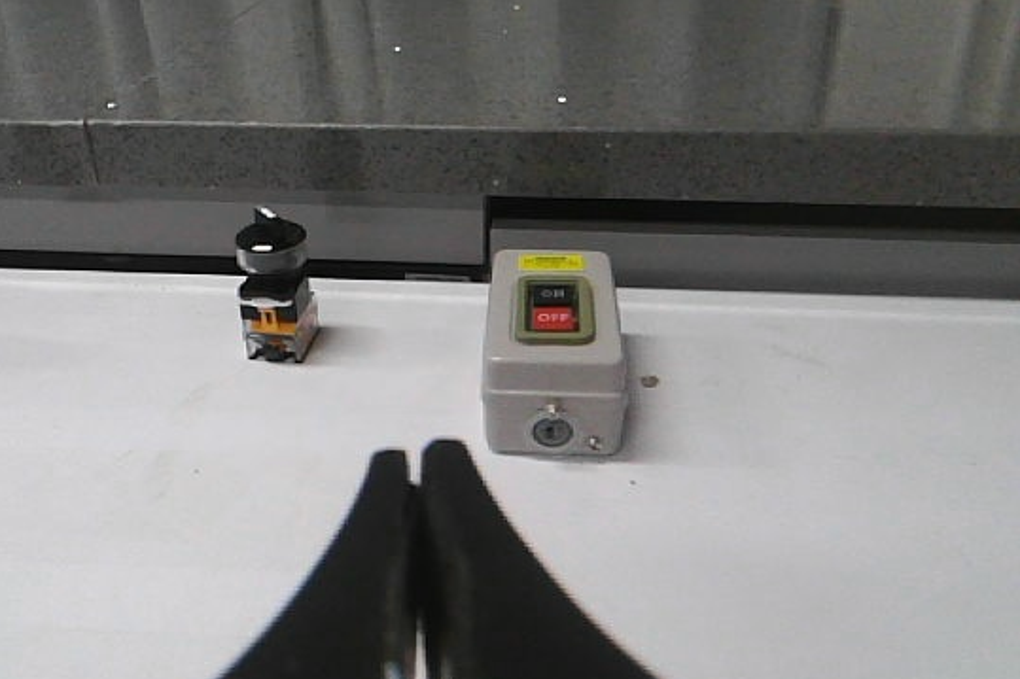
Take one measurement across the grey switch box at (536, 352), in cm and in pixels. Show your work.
Actual size ≈ 5.5 cm
Endpoints: (485, 352), (623, 352)
Size in the image = 623 - 485 = 138 px
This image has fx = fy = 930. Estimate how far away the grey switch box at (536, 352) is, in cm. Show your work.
Depth = focal length * actual size / size in the image = 930 * 5.5 / 138 = 37.1 cm
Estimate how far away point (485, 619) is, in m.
0.075
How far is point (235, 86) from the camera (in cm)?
57.5
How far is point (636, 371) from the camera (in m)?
0.452
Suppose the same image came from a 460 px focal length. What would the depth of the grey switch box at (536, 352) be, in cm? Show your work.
Depth = focal length * actual size / size in the image = 460 * 5.5 / 138 = 18.3 cm
